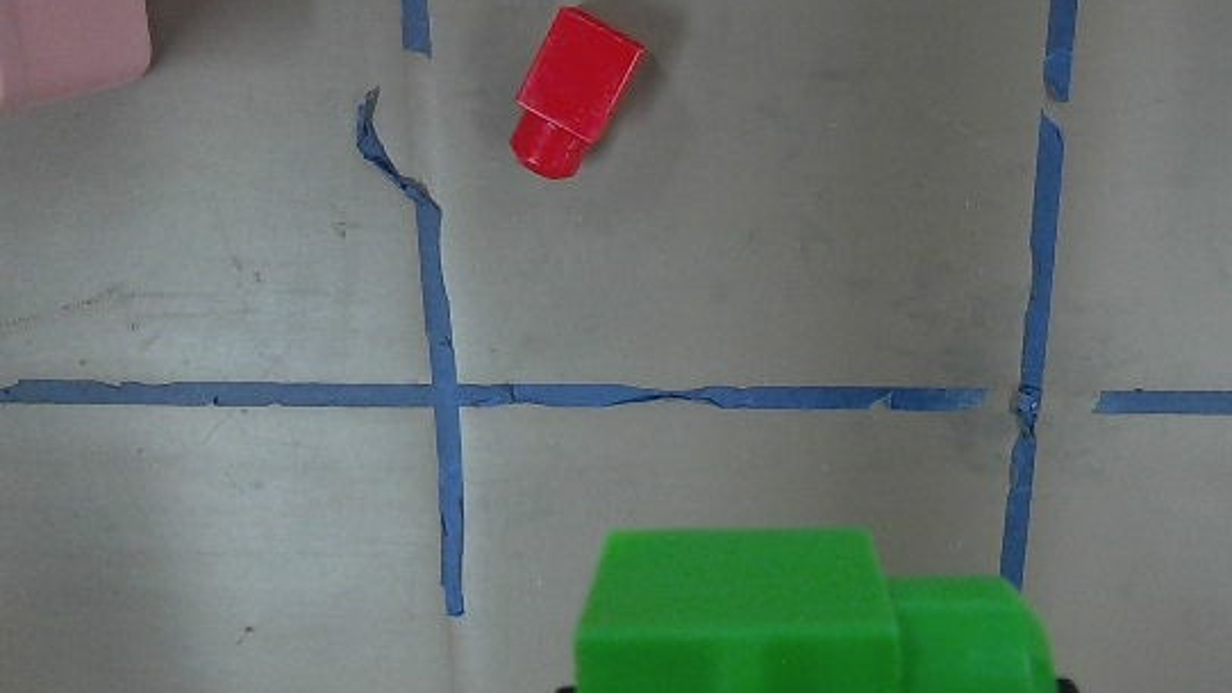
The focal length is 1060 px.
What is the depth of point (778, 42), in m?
0.39
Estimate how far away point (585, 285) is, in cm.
41.7
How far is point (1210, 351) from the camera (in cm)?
42.4
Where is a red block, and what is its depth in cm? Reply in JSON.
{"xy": [583, 69], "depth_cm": 36.2}
